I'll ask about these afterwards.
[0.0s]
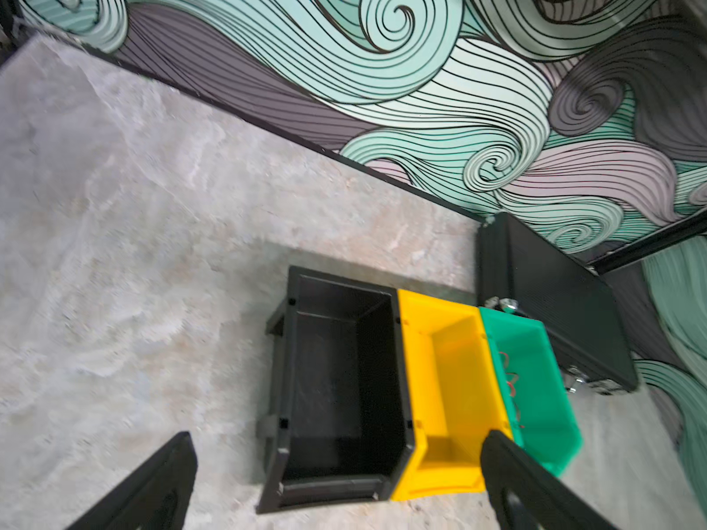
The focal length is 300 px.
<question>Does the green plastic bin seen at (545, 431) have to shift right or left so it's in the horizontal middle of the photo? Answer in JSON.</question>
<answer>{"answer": "left"}</answer>
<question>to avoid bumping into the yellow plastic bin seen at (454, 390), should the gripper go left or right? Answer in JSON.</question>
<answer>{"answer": "left"}</answer>
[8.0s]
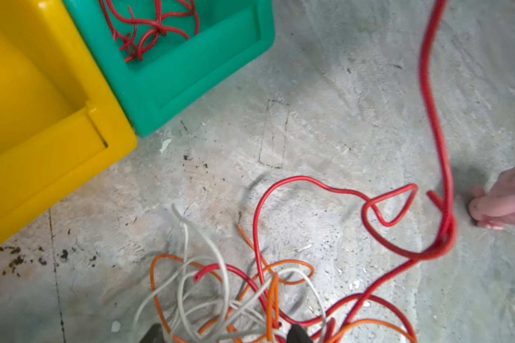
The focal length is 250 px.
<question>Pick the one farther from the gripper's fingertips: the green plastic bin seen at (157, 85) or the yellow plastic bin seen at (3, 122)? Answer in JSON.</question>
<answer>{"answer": "yellow plastic bin"}</answer>
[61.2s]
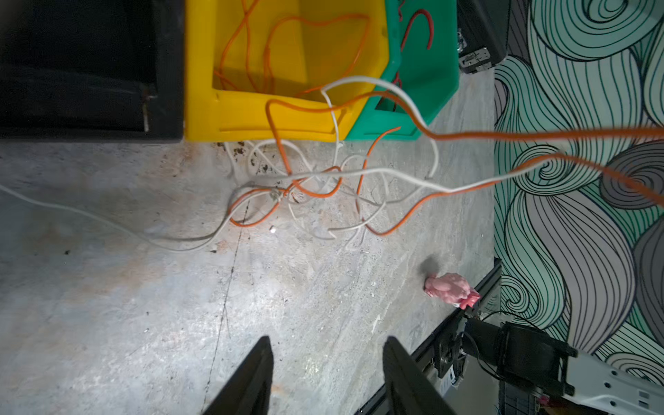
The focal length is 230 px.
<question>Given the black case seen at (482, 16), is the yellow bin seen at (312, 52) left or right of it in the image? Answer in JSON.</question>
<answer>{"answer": "left"}</answer>
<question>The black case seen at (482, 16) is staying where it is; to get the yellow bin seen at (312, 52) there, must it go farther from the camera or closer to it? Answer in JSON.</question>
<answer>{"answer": "farther"}</answer>
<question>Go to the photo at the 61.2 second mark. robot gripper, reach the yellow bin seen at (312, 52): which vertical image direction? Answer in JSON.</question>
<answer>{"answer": "up"}</answer>
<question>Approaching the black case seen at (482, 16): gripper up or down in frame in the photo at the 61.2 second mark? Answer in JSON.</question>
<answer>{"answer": "up"}</answer>
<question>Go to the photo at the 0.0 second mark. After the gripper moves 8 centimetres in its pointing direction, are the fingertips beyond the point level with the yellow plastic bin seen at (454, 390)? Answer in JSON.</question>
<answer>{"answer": false}</answer>
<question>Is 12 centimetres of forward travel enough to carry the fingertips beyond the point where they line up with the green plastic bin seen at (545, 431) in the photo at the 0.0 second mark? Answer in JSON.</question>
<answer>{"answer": false}</answer>
